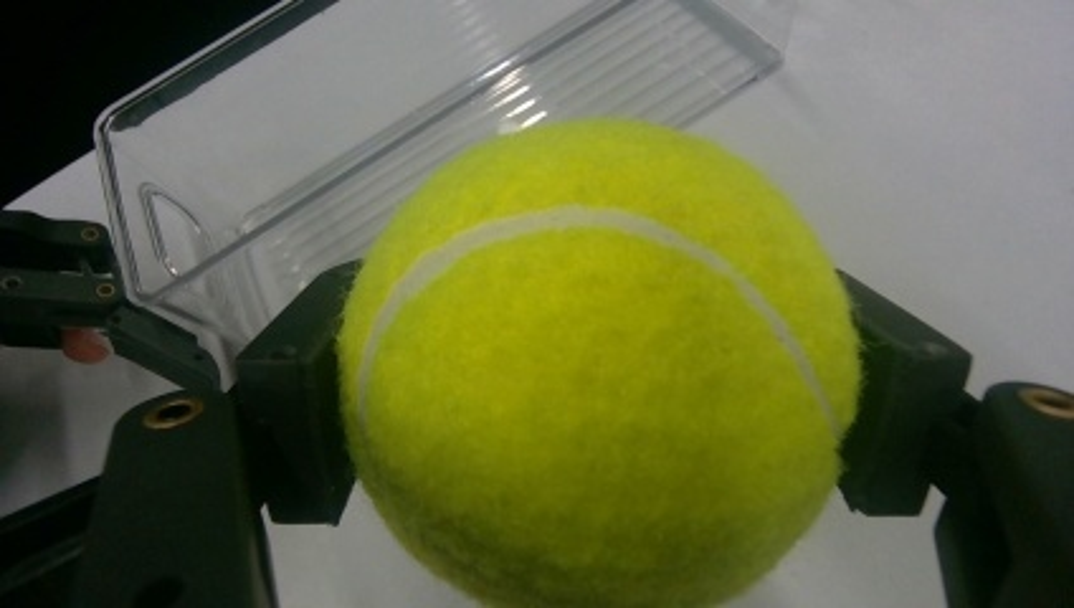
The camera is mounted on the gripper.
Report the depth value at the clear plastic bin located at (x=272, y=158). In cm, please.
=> 26.5
